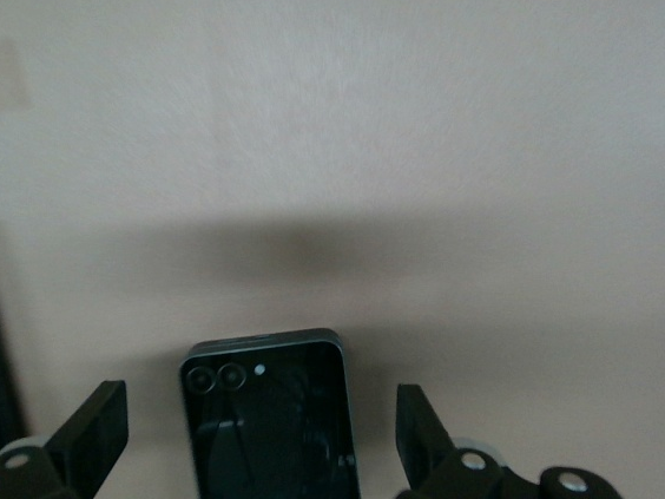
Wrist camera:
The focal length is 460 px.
Find the distance between the phone near [265, 398] and the camera. I need it in centimeters. Number only.

19.1

gripper cam: up or down to line up with the phone near [265, 398]?

down

